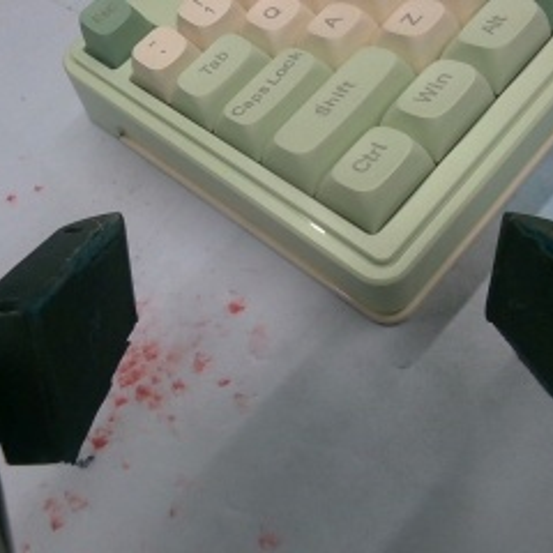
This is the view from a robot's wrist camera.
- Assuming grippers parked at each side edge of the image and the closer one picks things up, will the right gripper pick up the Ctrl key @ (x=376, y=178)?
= yes
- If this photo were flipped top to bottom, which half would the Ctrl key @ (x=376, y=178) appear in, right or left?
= right
